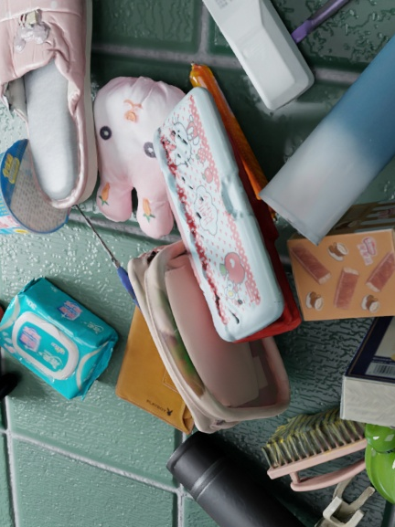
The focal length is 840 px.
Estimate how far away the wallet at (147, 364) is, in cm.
91.6
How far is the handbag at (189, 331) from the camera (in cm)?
74.6
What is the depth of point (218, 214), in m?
0.654
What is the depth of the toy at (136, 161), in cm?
81.3
